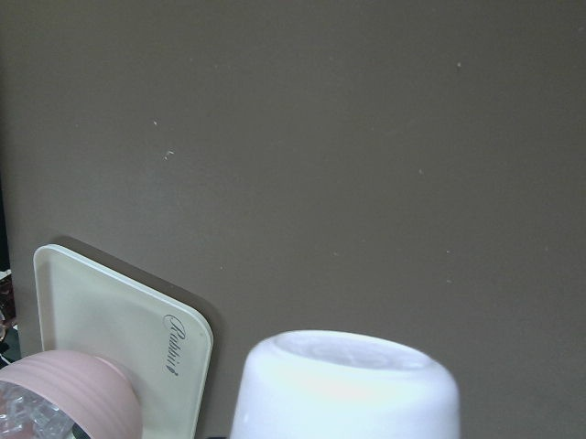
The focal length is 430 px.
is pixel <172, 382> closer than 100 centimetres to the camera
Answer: yes
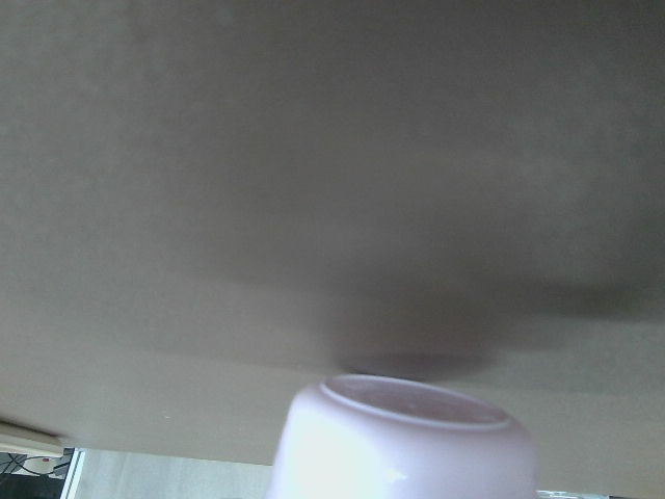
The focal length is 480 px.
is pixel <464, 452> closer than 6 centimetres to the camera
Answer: no
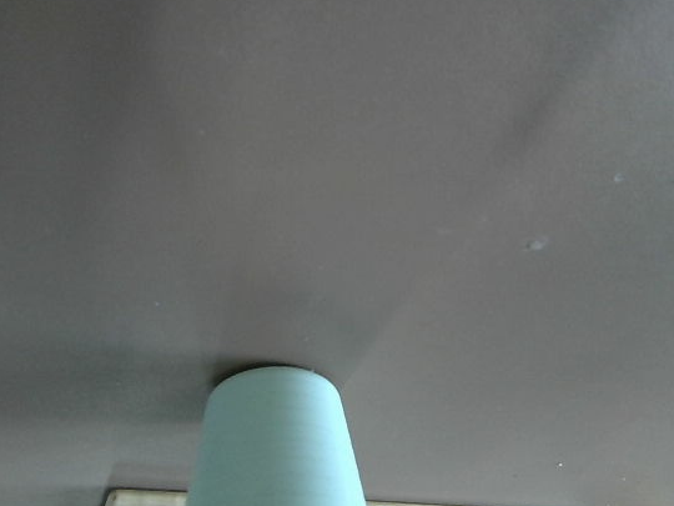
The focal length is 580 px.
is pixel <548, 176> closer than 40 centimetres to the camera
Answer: yes
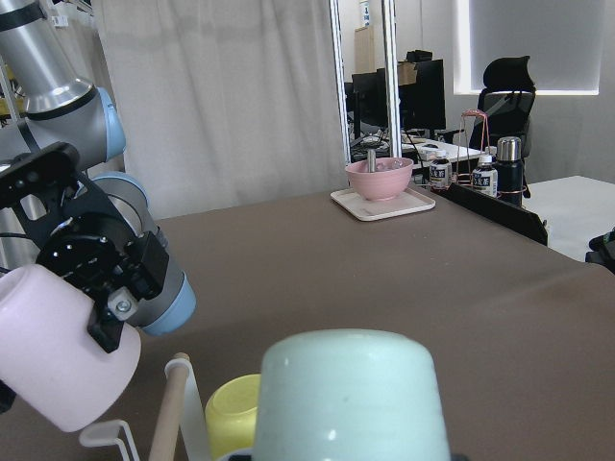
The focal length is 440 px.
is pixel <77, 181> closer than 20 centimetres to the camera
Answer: no
